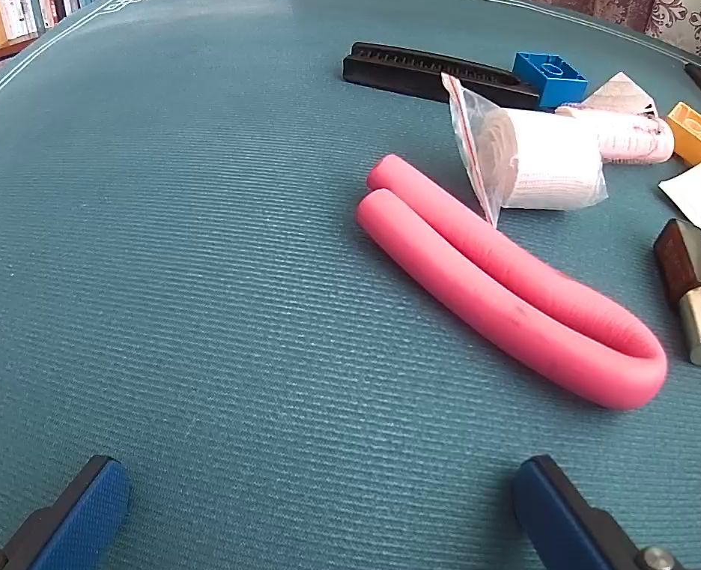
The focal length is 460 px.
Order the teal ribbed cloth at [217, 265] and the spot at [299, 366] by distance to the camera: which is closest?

the spot at [299, 366]

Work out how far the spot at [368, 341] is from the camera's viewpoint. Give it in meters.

~0.131 meters

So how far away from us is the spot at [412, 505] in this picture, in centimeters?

~10.2 centimeters

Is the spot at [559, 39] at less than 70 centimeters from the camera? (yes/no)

yes

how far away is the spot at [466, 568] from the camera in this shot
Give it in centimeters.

~9.2 centimeters

